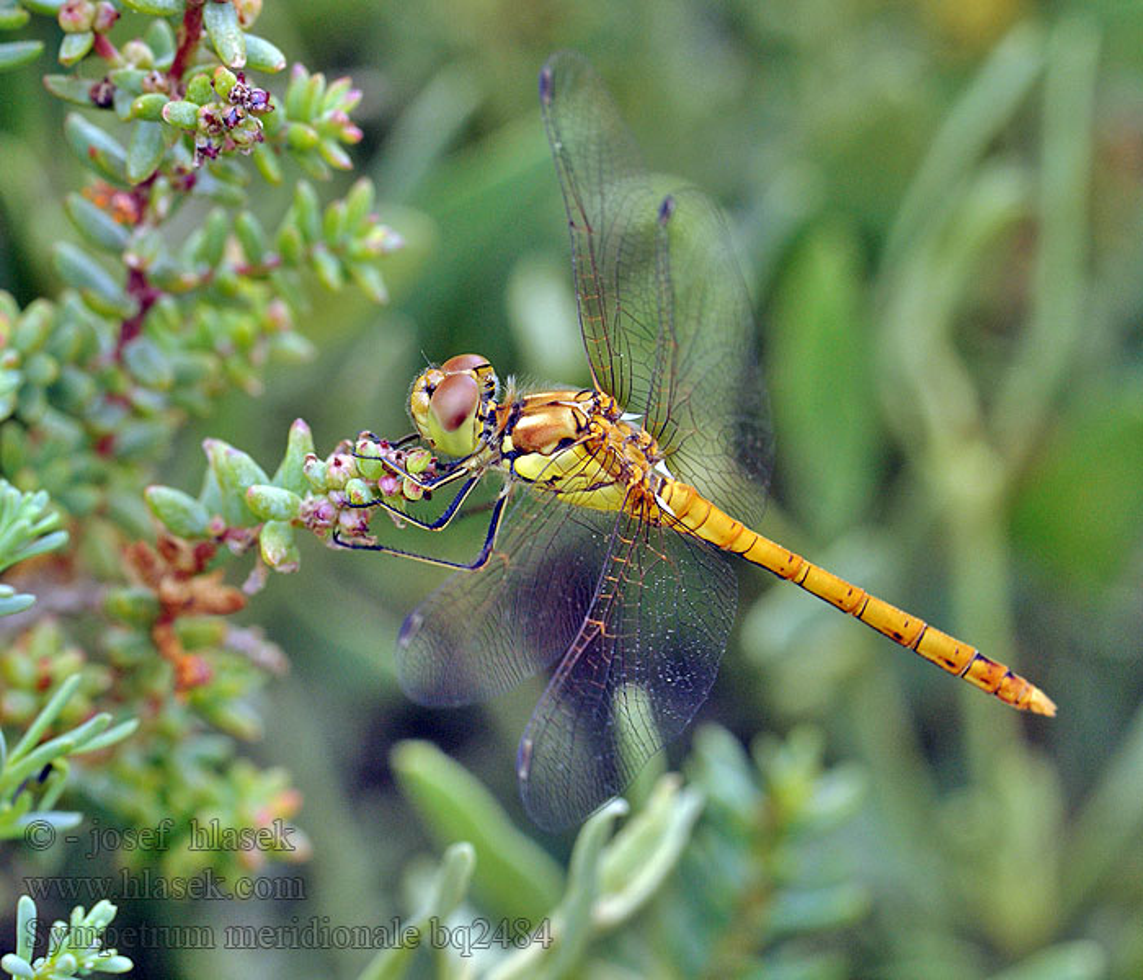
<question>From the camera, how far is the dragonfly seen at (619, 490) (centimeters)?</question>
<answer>Depth: 9.8 cm.</answer>
